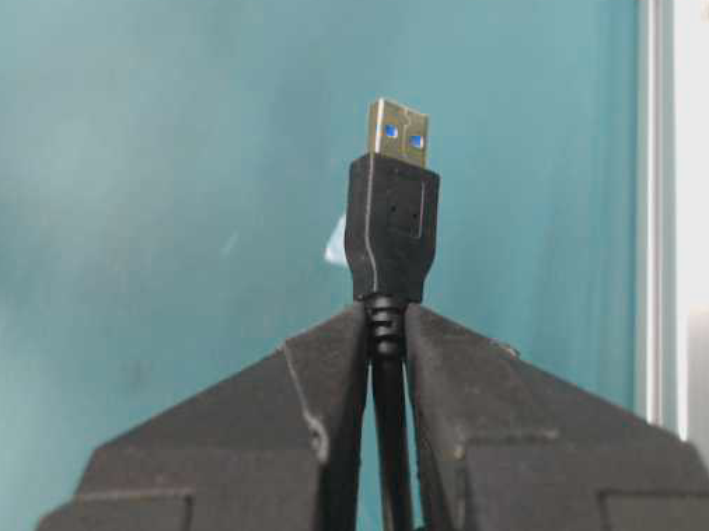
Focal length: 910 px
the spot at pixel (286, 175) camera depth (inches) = 9.9
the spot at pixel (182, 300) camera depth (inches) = 9.2
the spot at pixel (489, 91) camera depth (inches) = 10.6
